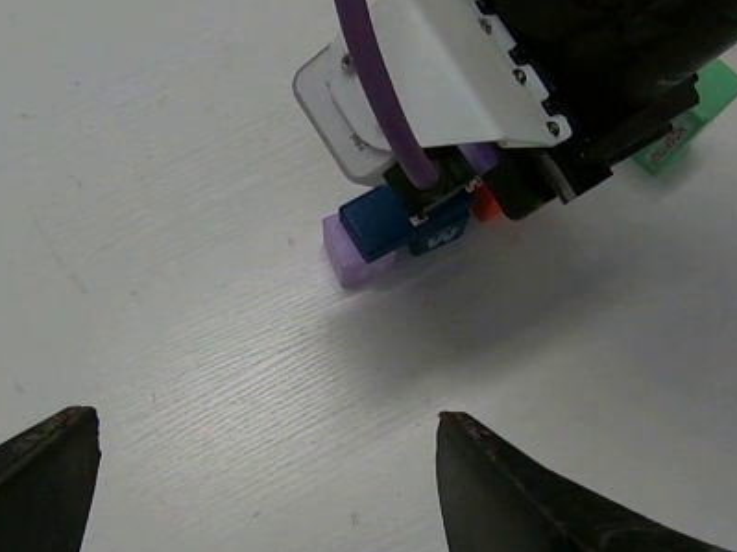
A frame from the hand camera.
Checking: how far is the spot at <455, 117> from my camera right now?
=> Depth: 0.214 metres.
Check: the spot at <183, 117> nearer than 0.25 metres to camera? Yes or no?
=> No.
please estimate depth for the spot at <628, 6>
=> Roughly 0.236 metres from the viewpoint.
which one is more distant the spot at <675, 58> or the spot at <233, 540>
=> It's the spot at <233, 540>.
How far does the spot at <159, 377> lie from the point of view of this shot?
=> That's 0.374 metres.
What's the distance to the spot at <396, 488> from the camera position?
=> Roughly 0.360 metres.
Could you work out the distance between the spot at <675, 58> and the spot at <159, 377>?
=> Somewhere around 0.272 metres.
